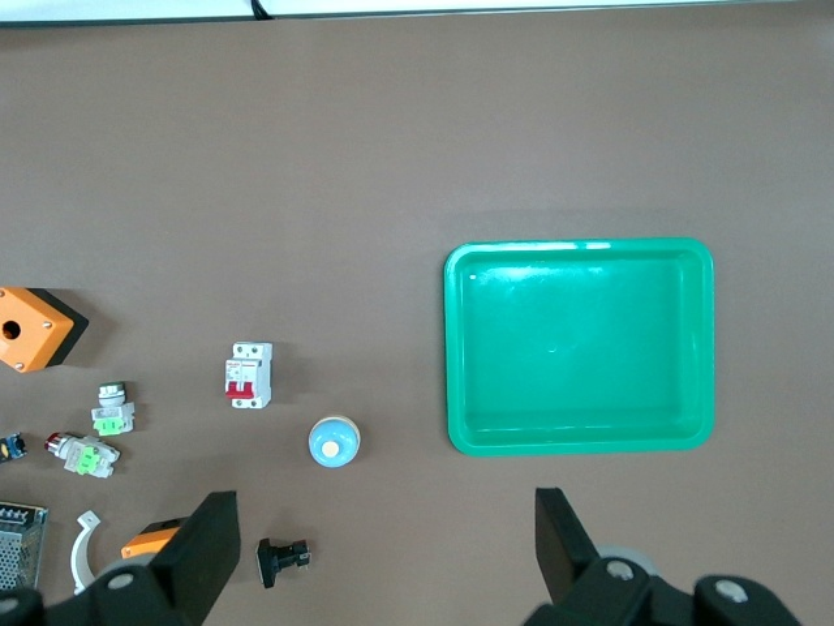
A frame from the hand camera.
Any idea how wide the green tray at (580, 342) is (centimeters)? 33.4 cm.
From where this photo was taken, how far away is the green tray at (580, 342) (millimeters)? 648 mm.
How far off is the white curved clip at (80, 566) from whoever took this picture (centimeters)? 64.0 cm.
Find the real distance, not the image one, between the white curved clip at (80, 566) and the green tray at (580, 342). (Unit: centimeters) 70.3 cm.
